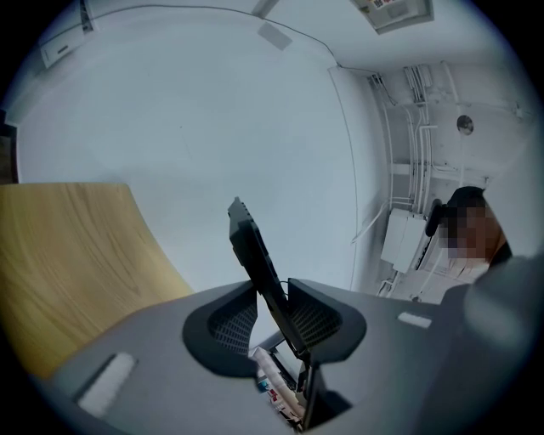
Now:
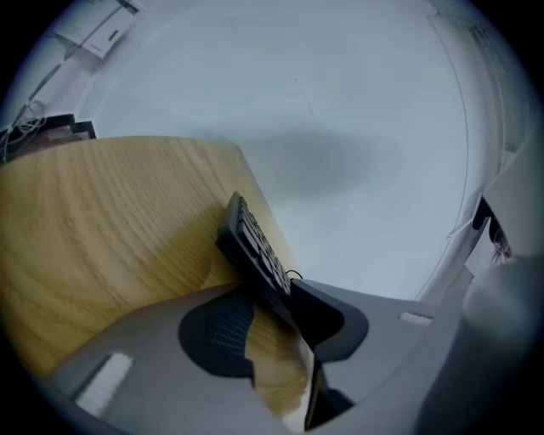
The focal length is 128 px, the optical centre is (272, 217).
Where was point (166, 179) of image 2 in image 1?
moved
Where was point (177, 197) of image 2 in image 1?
moved
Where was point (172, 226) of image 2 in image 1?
moved
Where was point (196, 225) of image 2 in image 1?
moved
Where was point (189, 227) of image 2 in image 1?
moved
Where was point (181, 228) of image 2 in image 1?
moved
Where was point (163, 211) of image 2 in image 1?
moved
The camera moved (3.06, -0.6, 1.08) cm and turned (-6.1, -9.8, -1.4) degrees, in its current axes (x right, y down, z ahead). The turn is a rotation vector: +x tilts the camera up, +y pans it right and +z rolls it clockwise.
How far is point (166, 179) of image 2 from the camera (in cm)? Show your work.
Match in image 1: it moved, so can't triangulate
Depth ≈ 8.9 cm
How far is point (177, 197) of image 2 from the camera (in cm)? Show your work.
Match in image 1: it moved, so can't triangulate
Depth ≈ 9.8 cm
